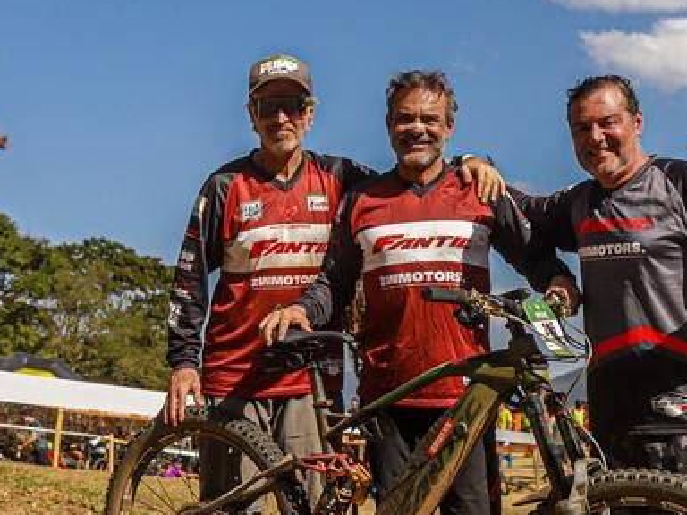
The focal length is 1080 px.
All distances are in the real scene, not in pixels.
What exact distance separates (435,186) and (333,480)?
1206 mm

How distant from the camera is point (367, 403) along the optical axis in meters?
4.17

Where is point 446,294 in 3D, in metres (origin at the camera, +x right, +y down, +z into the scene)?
(0.34, 0.12, 3.50)

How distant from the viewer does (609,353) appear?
3.64 m

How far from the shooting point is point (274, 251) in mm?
4581

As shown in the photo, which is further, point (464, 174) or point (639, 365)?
point (464, 174)

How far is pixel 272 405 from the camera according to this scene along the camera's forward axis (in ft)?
14.8

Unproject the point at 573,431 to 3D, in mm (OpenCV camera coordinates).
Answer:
(713, 539, 3292)

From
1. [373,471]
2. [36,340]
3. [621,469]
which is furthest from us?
[36,340]

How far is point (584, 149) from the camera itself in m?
3.89

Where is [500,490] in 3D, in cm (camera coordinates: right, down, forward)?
(61, 91, 416)

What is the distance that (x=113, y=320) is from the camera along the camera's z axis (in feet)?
159

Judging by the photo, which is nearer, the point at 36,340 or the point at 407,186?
the point at 407,186

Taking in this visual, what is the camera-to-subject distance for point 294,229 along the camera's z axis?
4.57m

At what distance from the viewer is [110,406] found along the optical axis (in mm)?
6222

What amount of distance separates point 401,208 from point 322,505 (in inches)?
46.3

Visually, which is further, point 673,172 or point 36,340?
point 36,340

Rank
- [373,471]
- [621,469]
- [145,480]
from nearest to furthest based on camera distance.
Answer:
[621,469]
[373,471]
[145,480]

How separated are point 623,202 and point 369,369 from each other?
117cm

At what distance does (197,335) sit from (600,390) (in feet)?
5.97

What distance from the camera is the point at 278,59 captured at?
15.3 ft

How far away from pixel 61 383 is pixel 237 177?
1.77 m

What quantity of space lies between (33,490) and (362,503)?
5.83 meters
